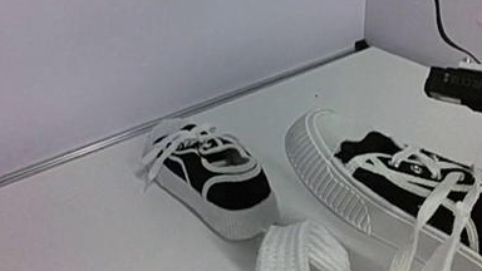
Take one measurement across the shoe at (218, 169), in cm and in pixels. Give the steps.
Real size ≈ 9.8 cm
Edges: (192, 209), (238, 140)
Size in the image = √((238 - 192)² + (209 - 140)²) = 83 px
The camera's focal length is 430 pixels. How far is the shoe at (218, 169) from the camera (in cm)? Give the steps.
Depth = focal length · real size / size in the image = 430 · 9.8 / 83 = 50.8 cm
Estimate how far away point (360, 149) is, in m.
0.289
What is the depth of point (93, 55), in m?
0.605
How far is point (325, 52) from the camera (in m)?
0.948
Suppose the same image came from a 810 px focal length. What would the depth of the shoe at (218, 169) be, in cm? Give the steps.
Depth = focal length · real size / size in the image = 810 · 9.8 / 83 = 95.6 cm
